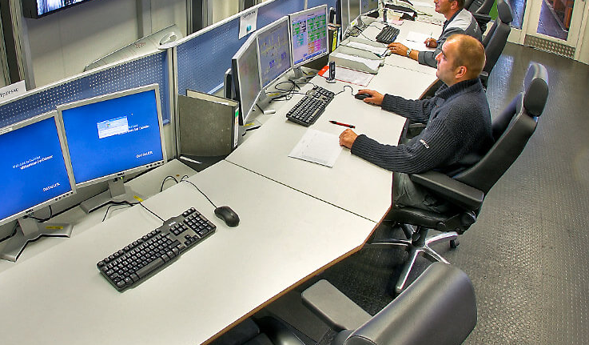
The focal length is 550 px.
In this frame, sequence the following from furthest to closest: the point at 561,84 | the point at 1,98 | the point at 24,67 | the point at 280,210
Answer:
the point at 561,84 > the point at 24,67 > the point at 280,210 > the point at 1,98

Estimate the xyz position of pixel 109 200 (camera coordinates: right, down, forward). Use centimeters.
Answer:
(-82, 12, 238)

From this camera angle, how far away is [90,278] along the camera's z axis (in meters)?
1.94

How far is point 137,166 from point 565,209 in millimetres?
3018

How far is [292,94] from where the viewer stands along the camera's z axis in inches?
142

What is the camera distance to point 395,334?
46.7 inches

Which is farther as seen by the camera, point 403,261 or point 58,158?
point 403,261

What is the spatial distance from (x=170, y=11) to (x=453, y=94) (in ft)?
9.62

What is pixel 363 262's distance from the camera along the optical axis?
131 inches

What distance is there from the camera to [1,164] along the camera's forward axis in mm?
1881

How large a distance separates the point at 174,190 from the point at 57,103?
0.64m

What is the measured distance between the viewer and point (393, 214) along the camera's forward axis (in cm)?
296

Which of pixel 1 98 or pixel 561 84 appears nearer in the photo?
pixel 1 98

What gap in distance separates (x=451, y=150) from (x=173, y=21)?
318cm

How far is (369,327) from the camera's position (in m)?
1.19

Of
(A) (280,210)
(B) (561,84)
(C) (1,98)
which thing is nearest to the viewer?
(C) (1,98)

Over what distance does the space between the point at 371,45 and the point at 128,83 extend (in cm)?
258

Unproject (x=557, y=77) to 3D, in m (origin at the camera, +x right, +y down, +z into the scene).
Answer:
(2.85, -1.06, 6.43)

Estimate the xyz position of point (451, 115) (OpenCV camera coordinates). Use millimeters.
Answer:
(761, -285, 2823)

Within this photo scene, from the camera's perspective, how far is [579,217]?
395 centimetres

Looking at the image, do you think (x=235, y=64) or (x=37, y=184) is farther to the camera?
(x=235, y=64)

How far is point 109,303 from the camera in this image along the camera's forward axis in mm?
1858

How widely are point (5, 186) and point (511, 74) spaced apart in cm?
575
